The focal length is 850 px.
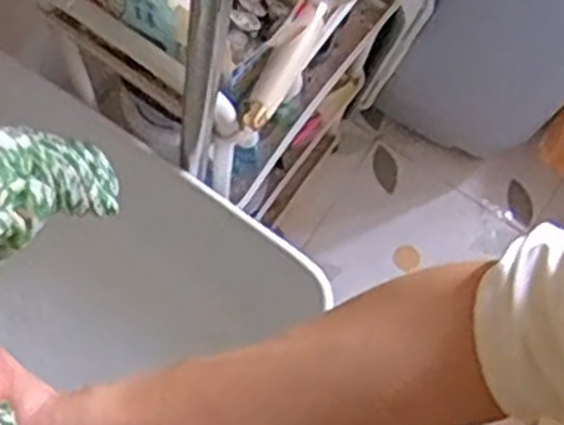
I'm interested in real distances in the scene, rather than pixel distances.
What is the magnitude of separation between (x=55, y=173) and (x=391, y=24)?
0.60 metres

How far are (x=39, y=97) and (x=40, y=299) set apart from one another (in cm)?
15.4

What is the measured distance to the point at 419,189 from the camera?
4.256ft

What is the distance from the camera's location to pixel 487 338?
0.34m

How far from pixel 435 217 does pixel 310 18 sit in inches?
29.58

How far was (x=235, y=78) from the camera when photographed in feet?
1.87

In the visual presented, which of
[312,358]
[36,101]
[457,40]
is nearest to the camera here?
[312,358]

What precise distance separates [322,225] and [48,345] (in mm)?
691

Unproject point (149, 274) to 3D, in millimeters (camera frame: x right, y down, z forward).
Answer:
(-99, 46, 633)

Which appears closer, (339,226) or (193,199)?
(193,199)

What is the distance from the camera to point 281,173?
3.410ft

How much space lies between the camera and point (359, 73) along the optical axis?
1.04 m

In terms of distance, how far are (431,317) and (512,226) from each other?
3.238 feet

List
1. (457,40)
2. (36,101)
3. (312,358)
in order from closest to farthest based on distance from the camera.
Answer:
1. (312,358)
2. (36,101)
3. (457,40)

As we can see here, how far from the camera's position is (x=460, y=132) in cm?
120.8

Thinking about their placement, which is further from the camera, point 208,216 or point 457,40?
point 457,40

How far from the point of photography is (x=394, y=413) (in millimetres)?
351

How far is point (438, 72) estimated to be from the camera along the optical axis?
3.621 feet

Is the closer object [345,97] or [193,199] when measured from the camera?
[193,199]

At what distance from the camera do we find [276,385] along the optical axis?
1.143 ft

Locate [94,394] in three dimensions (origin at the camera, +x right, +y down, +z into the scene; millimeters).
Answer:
(-80, 78, 363)

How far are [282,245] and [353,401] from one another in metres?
0.25

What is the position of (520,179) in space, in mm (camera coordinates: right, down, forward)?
(344, -49, 1253)
